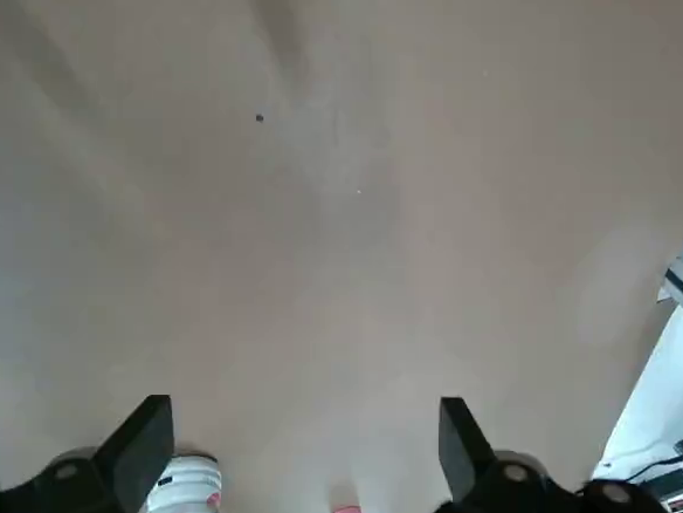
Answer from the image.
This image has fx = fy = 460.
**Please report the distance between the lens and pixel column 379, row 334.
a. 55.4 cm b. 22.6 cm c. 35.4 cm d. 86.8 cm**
c

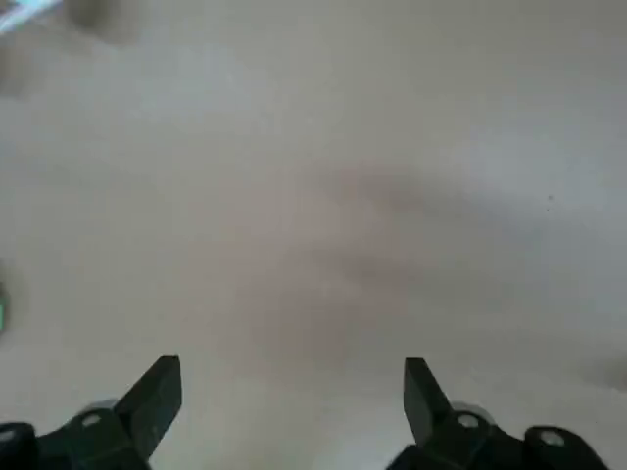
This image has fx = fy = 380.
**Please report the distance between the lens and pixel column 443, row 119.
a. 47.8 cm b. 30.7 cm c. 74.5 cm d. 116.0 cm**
a

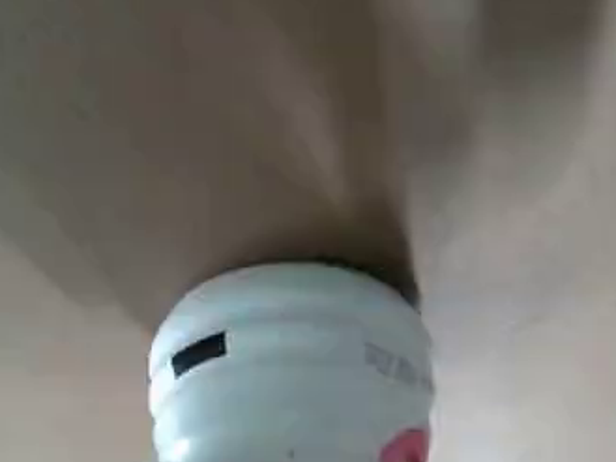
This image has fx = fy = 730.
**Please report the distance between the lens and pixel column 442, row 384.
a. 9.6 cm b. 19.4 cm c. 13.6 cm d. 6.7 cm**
b

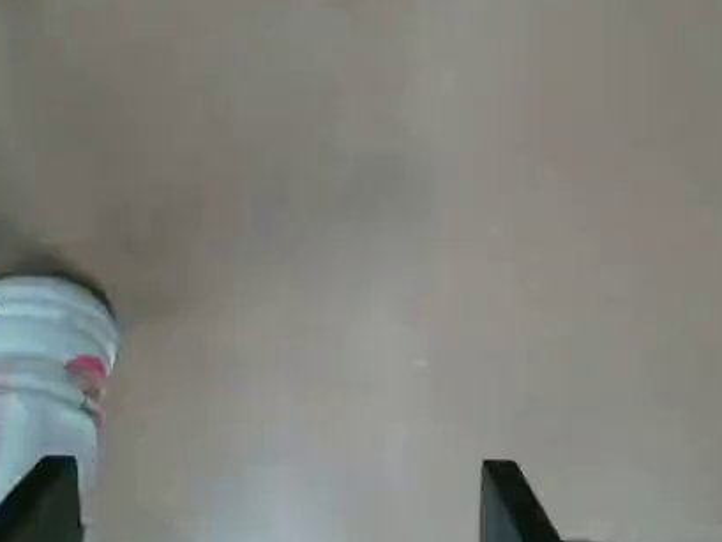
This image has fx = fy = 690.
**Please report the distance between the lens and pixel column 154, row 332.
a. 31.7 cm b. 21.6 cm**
a

